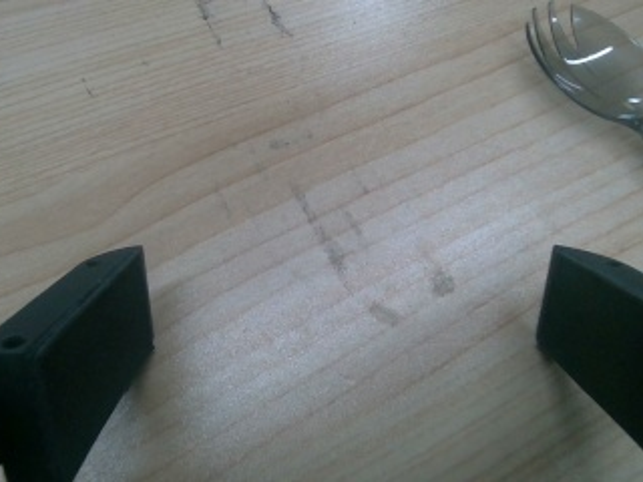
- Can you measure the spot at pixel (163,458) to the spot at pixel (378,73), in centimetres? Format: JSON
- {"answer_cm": 12.1}
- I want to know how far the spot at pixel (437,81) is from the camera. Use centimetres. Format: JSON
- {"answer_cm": 13.8}
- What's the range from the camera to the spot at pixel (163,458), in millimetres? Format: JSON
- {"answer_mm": 91}
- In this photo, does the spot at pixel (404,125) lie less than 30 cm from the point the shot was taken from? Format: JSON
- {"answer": true}
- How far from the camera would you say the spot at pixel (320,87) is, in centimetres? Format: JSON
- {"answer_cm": 13.4}
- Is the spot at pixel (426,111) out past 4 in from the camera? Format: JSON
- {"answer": true}
